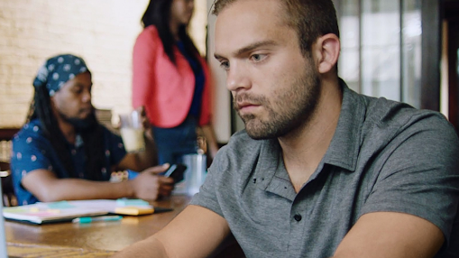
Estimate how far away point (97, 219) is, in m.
1.439
